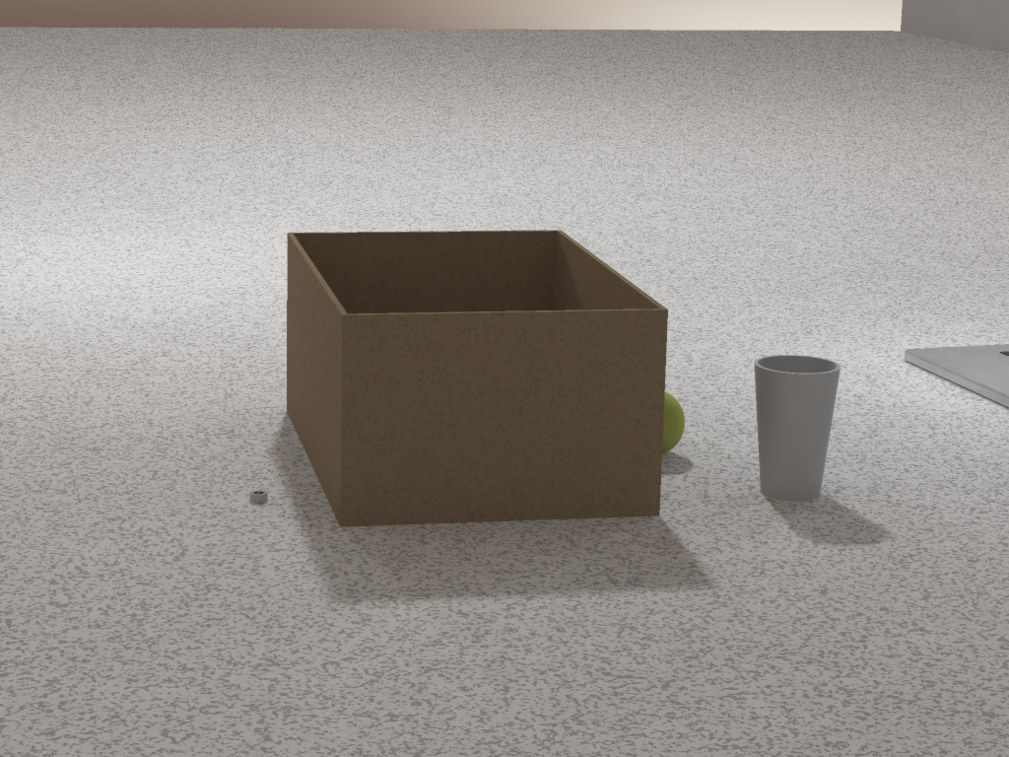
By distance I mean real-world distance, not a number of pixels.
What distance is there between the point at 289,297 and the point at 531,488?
15.84 inches

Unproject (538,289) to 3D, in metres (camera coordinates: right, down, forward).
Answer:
(0.032, -0.085, 2.207)

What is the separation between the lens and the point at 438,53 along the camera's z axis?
5.802 metres

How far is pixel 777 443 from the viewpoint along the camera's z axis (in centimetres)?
192.0

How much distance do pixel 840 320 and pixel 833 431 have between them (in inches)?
20.57

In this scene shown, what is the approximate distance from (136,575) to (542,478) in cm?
34.3

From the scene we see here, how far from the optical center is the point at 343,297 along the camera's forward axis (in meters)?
2.171

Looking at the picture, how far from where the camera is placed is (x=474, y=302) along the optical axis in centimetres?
219.7

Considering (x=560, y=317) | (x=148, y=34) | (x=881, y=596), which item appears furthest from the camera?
(x=148, y=34)

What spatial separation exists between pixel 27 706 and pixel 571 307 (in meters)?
0.835

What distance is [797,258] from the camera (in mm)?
3061

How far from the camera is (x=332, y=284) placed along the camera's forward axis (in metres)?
2.166

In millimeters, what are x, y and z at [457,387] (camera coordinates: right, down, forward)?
(-37, 7, 1821)

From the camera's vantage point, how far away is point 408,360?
1.808m

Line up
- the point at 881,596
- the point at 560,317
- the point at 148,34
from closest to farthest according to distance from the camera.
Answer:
the point at 881,596 → the point at 560,317 → the point at 148,34

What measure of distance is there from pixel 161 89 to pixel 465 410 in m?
3.172

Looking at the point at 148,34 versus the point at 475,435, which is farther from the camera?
the point at 148,34

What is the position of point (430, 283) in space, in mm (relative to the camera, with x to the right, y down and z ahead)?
(-70, -89, 2184)

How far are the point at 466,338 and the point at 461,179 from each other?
1.895 metres

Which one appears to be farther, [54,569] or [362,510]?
[362,510]

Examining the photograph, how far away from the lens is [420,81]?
5142mm

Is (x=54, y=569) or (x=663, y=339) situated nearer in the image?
(x=54, y=569)

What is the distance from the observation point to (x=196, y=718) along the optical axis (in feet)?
4.684
